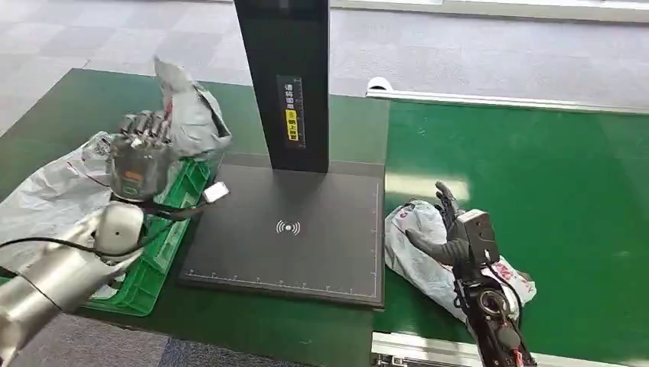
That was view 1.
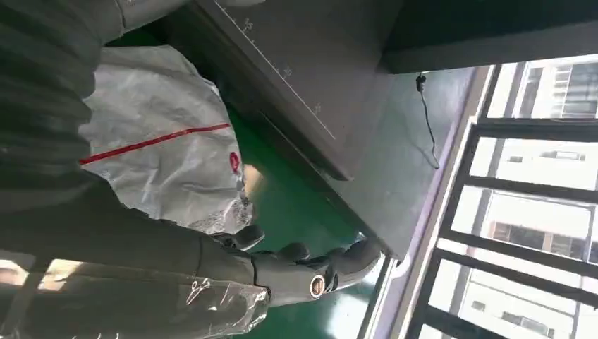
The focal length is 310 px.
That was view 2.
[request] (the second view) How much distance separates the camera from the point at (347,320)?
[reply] 518 mm.
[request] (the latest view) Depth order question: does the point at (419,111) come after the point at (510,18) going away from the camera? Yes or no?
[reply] Yes.
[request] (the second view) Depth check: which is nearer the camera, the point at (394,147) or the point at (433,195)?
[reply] The point at (394,147).
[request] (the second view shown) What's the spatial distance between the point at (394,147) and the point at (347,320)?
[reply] 306 mm.
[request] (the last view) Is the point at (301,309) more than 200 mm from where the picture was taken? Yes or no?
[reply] Yes.
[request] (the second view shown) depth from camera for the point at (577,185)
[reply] 1813 mm.
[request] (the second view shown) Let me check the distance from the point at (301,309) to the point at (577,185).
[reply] 2176 mm.
